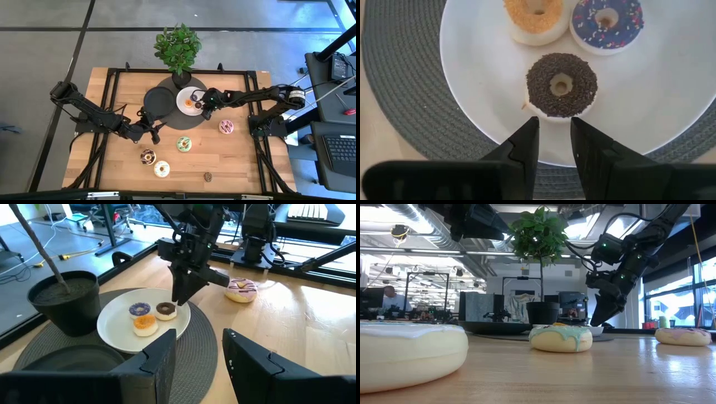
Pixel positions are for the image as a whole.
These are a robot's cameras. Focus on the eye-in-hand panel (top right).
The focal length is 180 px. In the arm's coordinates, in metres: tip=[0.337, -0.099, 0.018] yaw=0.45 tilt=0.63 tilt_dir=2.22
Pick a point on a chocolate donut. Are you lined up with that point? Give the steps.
Chocolate donut: pixel (561, 84)
Spot straight below the gripper: (556, 131)
Error right in the image ≈ 0.004 m
Error up in the image ≈ 0.029 m
Image right, in the arm's axes = (cos(yaw), sin(yaw)) = (cos(0.45), sin(0.45)) = (0.900, 0.435)
Image up, in the arm's axes = (-sin(yaw), cos(yaw)) = (-0.435, 0.900)
Move = error right * image right + error up * image up = 0.004 * (0.900, 0.435) + 0.029 * (-0.435, 0.900) = (-0.009, 0.028) m
Goal = tip + move = (0.337, -0.099) + (-0.009, 0.028) = (0.328, -0.071) m
Distance to move = sqrt((-0.009)^2 + 0.028^2) = 0.029 m
Lined up (within 0.02 m)? 0.029 >= 0.02, so no
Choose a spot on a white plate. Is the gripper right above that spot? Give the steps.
White plate: pixel (471, 66)
Spot straight below the gripper: (556, 131)
Error right in the image ≈ -0.066 m
Error up in the image ≈ 0.052 m
Image right, in the arm's axes = (cos(yaw), sin(yaw)) = (cos(0.45), sin(0.45)) = (0.900, 0.435)
Image up, in the arm's axes = (-sin(yaw), cos(yaw)) = (-0.435, 0.900)
Move = error right * image right + error up * image up = -0.066 * (0.900, 0.435) + 0.052 * (-0.435, 0.900) = (-0.082, 0.018) m
Goal = tip + move = (0.337, -0.099) + (-0.082, 0.018) = (0.255, -0.081) m
Distance to move = sqrt((-0.082)^2 + 0.018^2) = 0.084 m
Lined up (within 0.02 m)? 0.084 >= 0.02, so no
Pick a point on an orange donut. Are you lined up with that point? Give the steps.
Orange donut: pixel (538, 16)
Spot straight below the gripper: (556, 131)
Error right in the image ≈ -0.011 m
Error up in the image ≈ 0.079 m
Image right, in the arm's axes = (cos(yaw), sin(yaw)) = (cos(0.45), sin(0.45)) = (0.900, 0.435)
Image up, in the arm's axes = (-sin(yaw), cos(yaw)) = (-0.435, 0.900)
Move = error right * image right + error up * image up = -0.011 * (0.900, 0.435) + 0.079 * (-0.435, 0.900) = (-0.044, 0.066) m
Goal = tip + move = (0.337, -0.099) + (-0.044, 0.066) = (0.293, -0.033) m
Distance to move = sqrt((-0.044)^2 + 0.066^2) = 0.079 m
Lined up (within 0.02 m)? 0.079 >= 0.02, so no
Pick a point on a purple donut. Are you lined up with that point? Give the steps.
Purple donut: pixel (606, 22)
Spot straight below the gripper: (556, 131)
Error right in the image ≈ 0.037 m
Error up in the image ≈ 0.073 m
Image right, in the arm's axes = (cos(yaw), sin(yaw)) = (cos(0.45), sin(0.45)) = (0.900, 0.435)
Image up, in the arm's axes = (-sin(yaw), cos(yaw)) = (-0.435, 0.900)
Move = error right * image right + error up * image up = 0.037 * (0.900, 0.435) + 0.073 * (-0.435, 0.900) = (0.002, 0.082) m
Goal = tip + move = (0.337, -0.099) + (0.002, 0.082) = (0.339, -0.017) m
Distance to move = sqrt(0.002^2 + 0.082^2) = 0.082 m
Lined up (within 0.02 m)? 0.082 >= 0.02, so no
